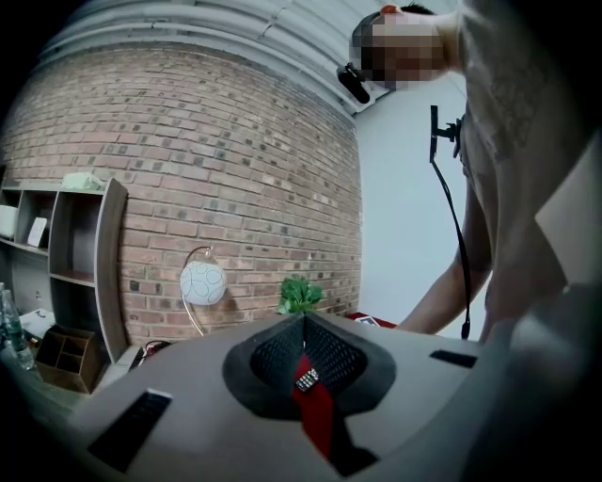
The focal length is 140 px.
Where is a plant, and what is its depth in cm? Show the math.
Position in the image: (299, 295)
Edges: (281, 293), (320, 299)
Size in the image = sqrt((320 - 281)**2 + (299 - 293)**2) = 39 px
Physical size ~ 17.7 cm
Distance from the camera = focal length * physical size / size in the image = 140 * 17.7 / 39 = 63.5 cm
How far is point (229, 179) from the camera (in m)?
0.562
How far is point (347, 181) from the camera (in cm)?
104.4
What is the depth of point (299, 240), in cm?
76.2
